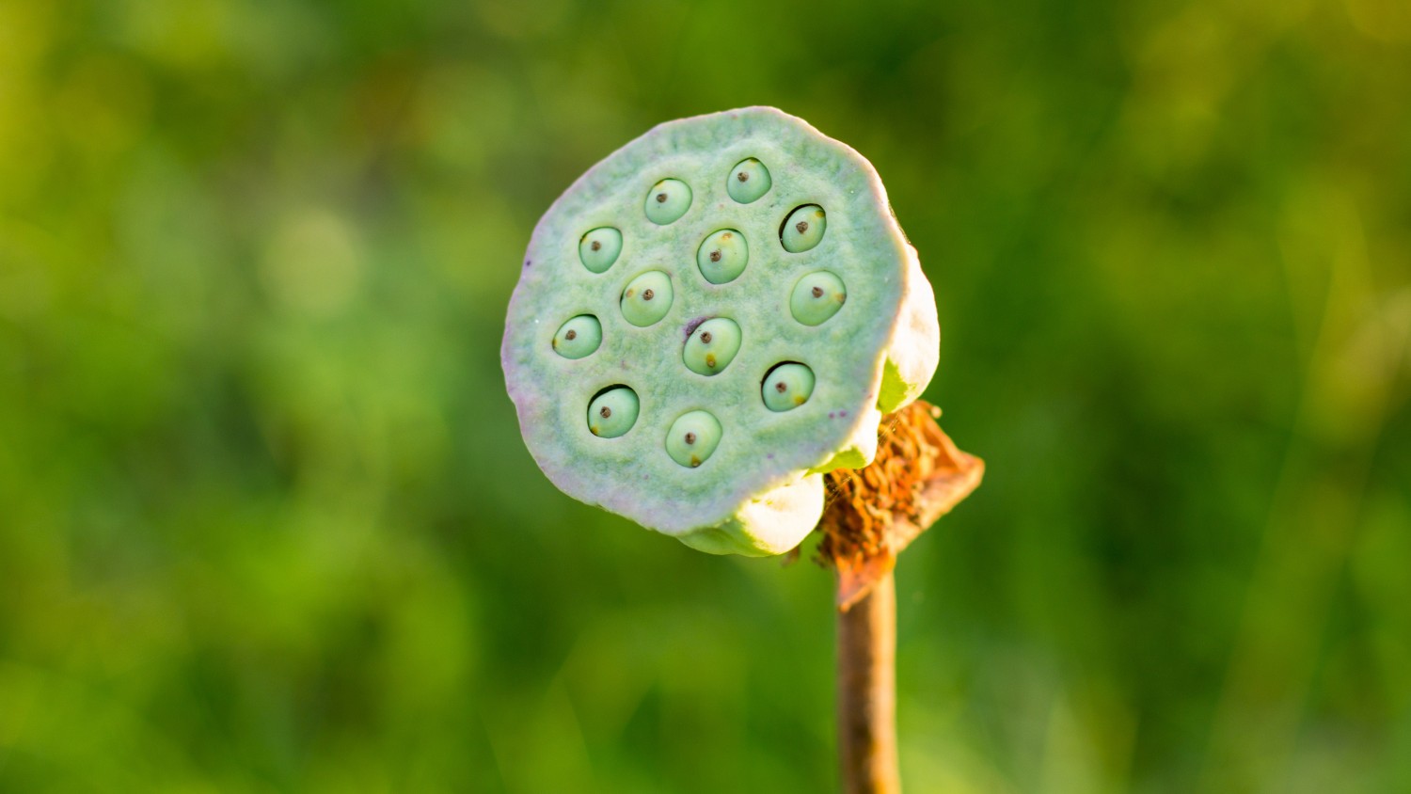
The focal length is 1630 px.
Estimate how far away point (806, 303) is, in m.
0.320
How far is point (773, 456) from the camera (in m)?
0.311
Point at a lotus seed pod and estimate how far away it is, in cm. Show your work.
Pixel: (688, 302)
Endpoints: (611, 509), (835, 141)
Size in pixels = sqrt((835 - 611)**2 + (509 - 141)**2) = 431 px
Real size ~ 8.7 cm
Depth = focal length * real size / size in pixels = 1630 * 8.7 / 431 = 32.9 cm
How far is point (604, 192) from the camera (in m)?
0.352
